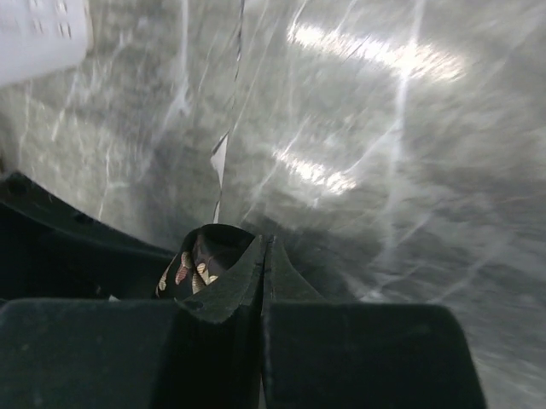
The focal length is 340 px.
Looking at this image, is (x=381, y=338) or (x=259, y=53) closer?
(x=381, y=338)

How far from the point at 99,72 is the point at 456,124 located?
0.211 metres

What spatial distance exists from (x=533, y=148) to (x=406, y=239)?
0.163 feet

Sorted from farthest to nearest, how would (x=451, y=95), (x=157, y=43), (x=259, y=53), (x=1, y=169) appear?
(x=1, y=169)
(x=157, y=43)
(x=259, y=53)
(x=451, y=95)

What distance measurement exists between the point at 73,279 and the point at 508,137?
0.212 m

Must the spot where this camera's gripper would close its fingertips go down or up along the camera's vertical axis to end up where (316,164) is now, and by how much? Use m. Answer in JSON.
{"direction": "up", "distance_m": 0.034}

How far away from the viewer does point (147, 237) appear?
0.237 metres

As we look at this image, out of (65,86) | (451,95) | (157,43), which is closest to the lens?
(451,95)

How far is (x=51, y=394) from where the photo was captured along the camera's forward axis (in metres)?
0.029

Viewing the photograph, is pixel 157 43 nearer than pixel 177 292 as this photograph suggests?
No

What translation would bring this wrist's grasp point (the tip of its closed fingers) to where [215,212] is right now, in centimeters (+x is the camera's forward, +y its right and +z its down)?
(3.7, -3.0, -1.3)

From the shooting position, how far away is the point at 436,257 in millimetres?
122

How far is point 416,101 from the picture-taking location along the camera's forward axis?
0.364 ft

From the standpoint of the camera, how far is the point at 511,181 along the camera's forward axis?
0.102 m

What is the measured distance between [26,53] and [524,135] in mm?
221

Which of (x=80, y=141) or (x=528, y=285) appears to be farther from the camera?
(x=80, y=141)

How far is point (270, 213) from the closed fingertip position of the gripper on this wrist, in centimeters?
1.9

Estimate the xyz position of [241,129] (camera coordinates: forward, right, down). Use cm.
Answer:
(15.8, -1.8, -3.5)

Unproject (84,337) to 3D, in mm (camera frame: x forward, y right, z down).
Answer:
(32, -19, 13)

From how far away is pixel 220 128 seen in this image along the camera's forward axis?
166mm

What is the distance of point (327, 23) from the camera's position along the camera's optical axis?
0.121m

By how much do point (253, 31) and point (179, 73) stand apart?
0.052 metres

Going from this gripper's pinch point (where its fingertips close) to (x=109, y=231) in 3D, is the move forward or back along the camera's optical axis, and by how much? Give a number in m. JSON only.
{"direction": "forward", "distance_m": 0.031}

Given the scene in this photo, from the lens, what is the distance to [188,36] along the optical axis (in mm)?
160

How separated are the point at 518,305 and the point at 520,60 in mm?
77

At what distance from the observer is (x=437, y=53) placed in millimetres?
104

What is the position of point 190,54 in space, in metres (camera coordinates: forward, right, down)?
(0.163, -0.044, -0.072)
